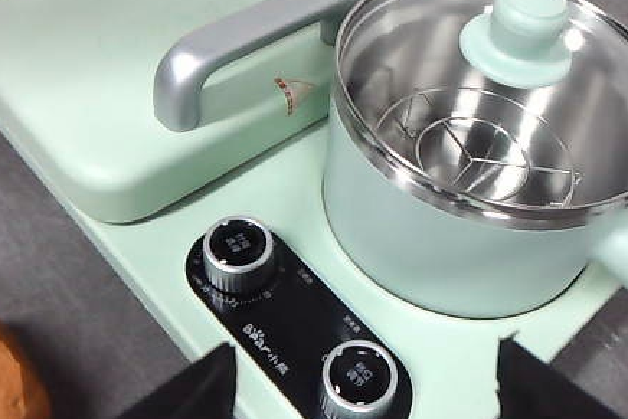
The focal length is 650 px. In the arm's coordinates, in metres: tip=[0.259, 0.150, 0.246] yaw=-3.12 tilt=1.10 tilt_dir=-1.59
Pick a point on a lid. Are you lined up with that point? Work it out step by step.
Lid: at (532, 65)
Going straight down, the gripper lands: below the image
Error right in the image ≈ 0.073 m
Error up in the image ≈ 0.168 m
Image right, in the arm's axes = (cos(yaw), sin(yaw)) = (cos(-3.12), sin(-3.12)) = (-1.000, -0.022)
Image up, in the arm's axes = (-sin(yaw), cos(yaw)) = (0.022, -1.000)
Move = error right × image right + error up × image up = 0.073 × (-1.000, -0.022) + 0.168 × (0.022, -1.000) = (-0.069, -0.170) m
Goal = tip + move = (0.259, 0.150) + (-0.069, -0.170) = (0.190, -0.020) m
Distance to move = √((-0.069)² + (-0.170)²) = 0.183 m
Lined up (within 0.02 m)? 0.183 ≥ 0.02, so no
